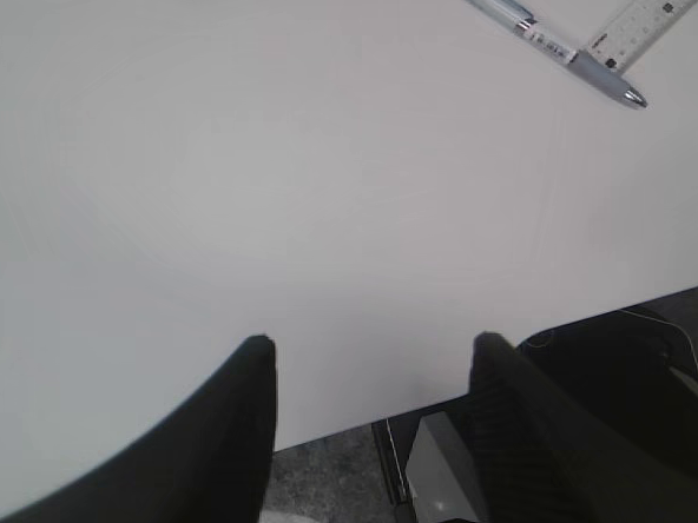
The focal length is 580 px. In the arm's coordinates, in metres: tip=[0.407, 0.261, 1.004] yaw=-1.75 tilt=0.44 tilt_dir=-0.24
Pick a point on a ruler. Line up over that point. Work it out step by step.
Ruler: at (640, 24)
Where the gripper would land: (356, 301)
Gap right in the image: about 0.179 m
Gap up in the image: about 0.179 m
Image right, in the arm's axes = (cos(yaw), sin(yaw)) = (cos(-1.75), sin(-1.75)) = (-0.178, -0.984)
Image up, in the arm's axes = (-sin(yaw), cos(yaw)) = (0.984, -0.178)
Move = gap right * image right + gap up * image up = 0.179 * (-0.178, -0.984) + 0.179 * (0.984, -0.178) = (0.144, -0.208) m
Target = tip + move = (0.407, 0.261) + (0.144, -0.208) = (0.551, 0.053) m
Length of the move = sqrt(0.144^2 + (-0.208)^2) = 0.253 m
Lined up before the move (within 0.02 m)? 0.253 >= 0.02, so no
